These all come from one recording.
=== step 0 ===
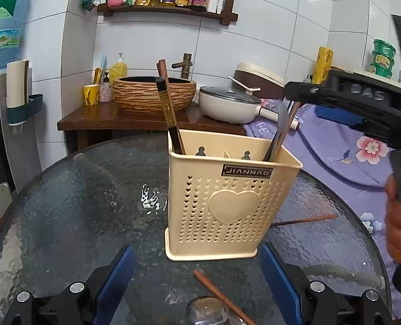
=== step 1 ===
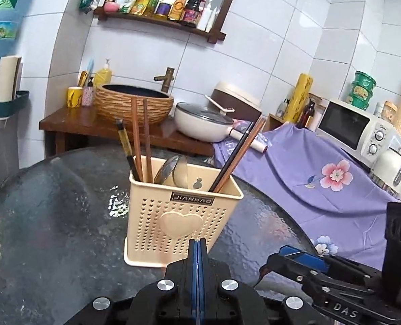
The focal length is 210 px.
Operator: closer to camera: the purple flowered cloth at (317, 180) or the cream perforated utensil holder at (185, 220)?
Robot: The cream perforated utensil holder.
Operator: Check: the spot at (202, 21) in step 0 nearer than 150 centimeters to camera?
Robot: Yes.
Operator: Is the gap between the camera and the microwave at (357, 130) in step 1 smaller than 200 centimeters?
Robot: Yes.
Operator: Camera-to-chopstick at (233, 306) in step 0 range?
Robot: Around 19.8 centimeters.
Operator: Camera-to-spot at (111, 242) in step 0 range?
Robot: Around 26.3 centimeters.
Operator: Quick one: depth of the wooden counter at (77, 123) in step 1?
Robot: Around 75.4 centimeters.
